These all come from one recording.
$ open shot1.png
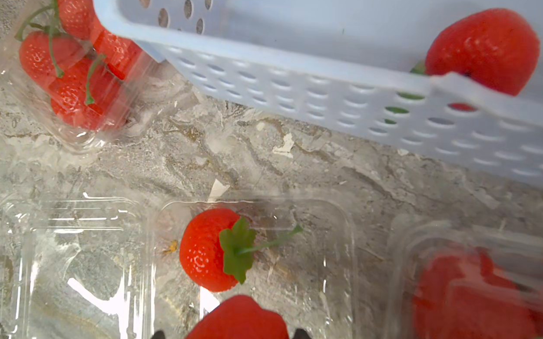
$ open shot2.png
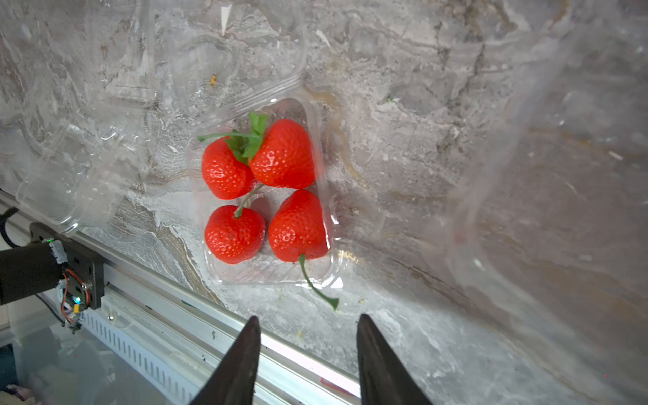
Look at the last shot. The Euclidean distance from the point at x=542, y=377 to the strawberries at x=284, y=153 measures 17 centimeters.
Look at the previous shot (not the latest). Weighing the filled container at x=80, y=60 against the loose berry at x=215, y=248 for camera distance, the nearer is the loose berry.
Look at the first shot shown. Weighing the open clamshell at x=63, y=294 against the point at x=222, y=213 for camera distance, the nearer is the point at x=222, y=213.
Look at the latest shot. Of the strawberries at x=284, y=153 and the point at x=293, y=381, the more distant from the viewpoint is the point at x=293, y=381.
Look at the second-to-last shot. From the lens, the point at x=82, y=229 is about 19 centimeters away.
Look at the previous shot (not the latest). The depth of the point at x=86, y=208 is 19 centimeters.
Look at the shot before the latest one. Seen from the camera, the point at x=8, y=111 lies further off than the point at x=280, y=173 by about 3 centimeters.
